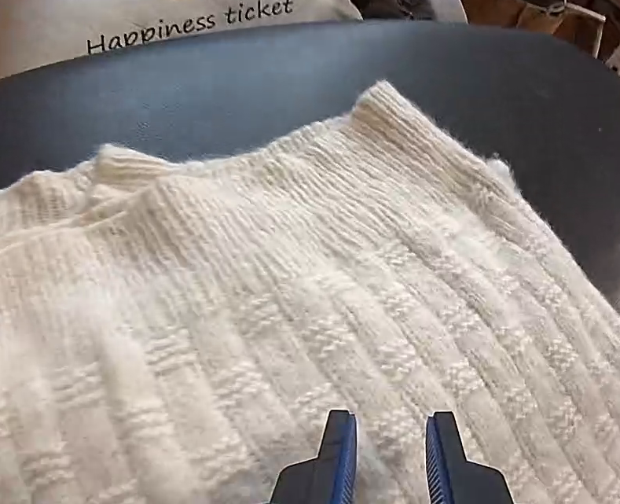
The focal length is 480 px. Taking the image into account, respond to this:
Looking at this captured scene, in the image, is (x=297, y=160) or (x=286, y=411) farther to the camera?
(x=297, y=160)

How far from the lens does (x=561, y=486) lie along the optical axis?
0.14 meters

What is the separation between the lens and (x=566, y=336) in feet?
0.59

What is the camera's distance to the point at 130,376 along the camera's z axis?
144 millimetres

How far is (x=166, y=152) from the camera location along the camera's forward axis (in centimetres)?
23.7

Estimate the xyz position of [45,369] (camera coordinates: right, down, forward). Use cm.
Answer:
(-9.0, 3.6, 14.0)

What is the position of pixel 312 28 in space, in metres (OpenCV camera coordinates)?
(-0.003, -0.173, 0.348)

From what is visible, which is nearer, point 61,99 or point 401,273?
point 401,273

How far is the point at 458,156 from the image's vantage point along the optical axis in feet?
0.76

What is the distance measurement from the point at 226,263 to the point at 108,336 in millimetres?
51

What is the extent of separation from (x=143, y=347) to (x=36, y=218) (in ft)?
0.28

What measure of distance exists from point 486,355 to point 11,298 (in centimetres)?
18.1

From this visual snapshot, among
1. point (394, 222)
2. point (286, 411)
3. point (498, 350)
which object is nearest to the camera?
point (286, 411)

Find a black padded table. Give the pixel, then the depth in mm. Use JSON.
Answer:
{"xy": [545, 122], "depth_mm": 340}

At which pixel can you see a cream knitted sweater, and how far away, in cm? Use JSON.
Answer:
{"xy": [169, 341], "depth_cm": 15.5}

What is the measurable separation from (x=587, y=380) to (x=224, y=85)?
0.25m

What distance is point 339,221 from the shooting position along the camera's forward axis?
0.20m

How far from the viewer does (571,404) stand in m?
0.16

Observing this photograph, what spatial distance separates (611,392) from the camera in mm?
166
